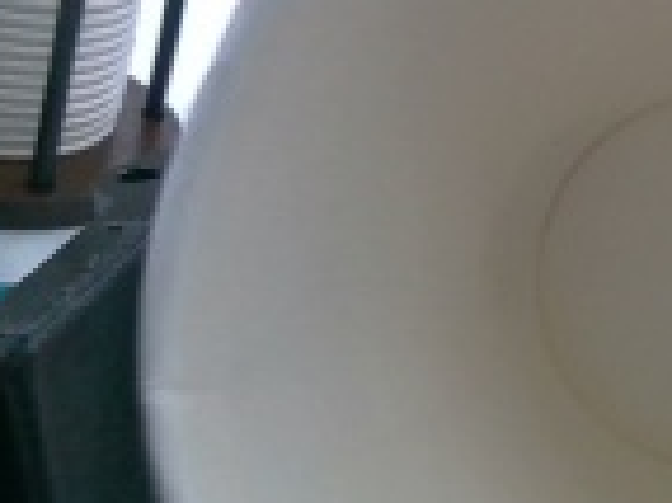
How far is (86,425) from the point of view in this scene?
0.243ft

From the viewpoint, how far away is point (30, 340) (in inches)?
2.75

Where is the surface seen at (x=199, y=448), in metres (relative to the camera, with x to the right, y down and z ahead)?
(-0.008, 0.012, 0.069)

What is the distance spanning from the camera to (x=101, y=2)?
0.327m

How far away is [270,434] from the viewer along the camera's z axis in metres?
0.073

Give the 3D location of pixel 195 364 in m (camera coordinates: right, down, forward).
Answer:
(-0.008, 0.007, 0.069)

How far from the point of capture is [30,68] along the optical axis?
0.327m

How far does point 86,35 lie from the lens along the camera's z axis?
1.081 ft

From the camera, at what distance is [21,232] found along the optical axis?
33.4 cm

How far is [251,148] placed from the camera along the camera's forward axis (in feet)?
0.227

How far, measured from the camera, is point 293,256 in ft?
0.242

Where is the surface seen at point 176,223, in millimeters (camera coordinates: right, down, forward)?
(-9, -2, 68)
